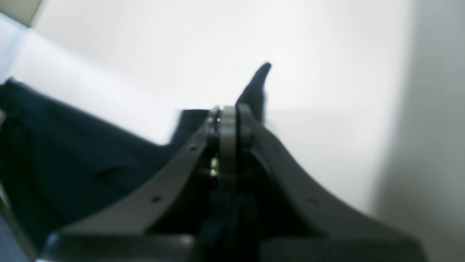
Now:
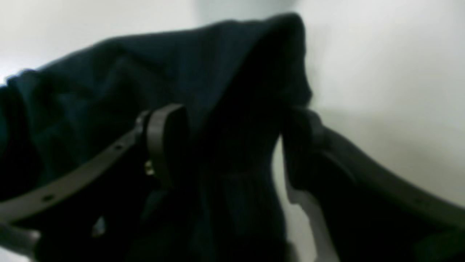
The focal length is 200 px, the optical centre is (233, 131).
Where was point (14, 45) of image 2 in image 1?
[133, 103]
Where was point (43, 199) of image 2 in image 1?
on the gripper
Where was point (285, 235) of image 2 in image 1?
out of view
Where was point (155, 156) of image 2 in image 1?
moved
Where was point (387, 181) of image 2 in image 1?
on the gripper
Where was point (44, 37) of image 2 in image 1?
[172, 124]
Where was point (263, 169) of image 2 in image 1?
out of view
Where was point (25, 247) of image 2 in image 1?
on the gripper
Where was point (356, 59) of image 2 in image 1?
out of view
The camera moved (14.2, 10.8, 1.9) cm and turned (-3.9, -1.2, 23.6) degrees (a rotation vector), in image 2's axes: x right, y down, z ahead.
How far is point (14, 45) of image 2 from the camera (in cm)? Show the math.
In image 1: (133, 103)
Lens distortion: too large to triangulate
Depth ≈ 24.4 cm
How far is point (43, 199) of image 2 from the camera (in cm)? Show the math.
In image 1: it moves with the camera, so can't triangulate
Depth ≈ 5.2 cm
